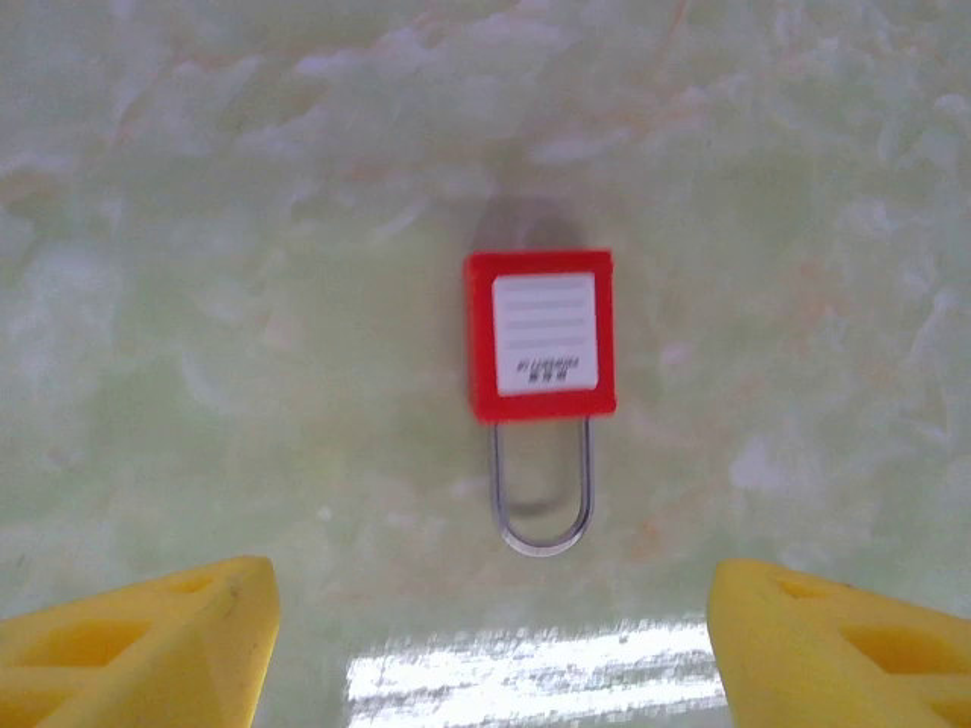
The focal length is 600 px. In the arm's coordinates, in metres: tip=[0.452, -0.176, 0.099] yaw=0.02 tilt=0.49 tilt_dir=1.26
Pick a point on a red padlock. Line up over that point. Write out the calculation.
Red padlock: pixel (542, 335)
Where the gripper would land: (446, 450)
Offset right in the picture ≈ 0.023 m
Offset up in the picture ≈ 0.034 m
Picture right, in the arm's axes = (cos(yaw), sin(yaw)) = (cos(0.02), sin(0.02)) = (1.000, 0.020)
Picture up, in the arm's axes = (-sin(yaw), cos(yaw)) = (-0.020, 1.000)
Move = offset right · picture right + offset up · picture up = 0.023 · (1.000, 0.020) + 0.034 · (-0.020, 1.000) = (0.022, 0.034) m
New position = tip + move = (0.452, -0.176) + (0.022, 0.034) = (0.474, -0.142) m
Length of the move = √(0.022² + 0.034²) = 0.040 m
Lined up before the move (within 0.02 m)? 0.040 ≥ 0.02, so no
